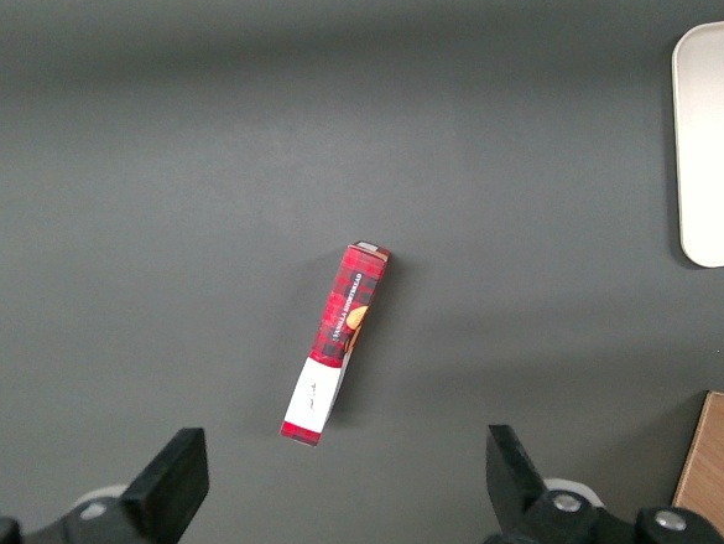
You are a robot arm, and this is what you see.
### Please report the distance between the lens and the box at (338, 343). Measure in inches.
19.1 inches.

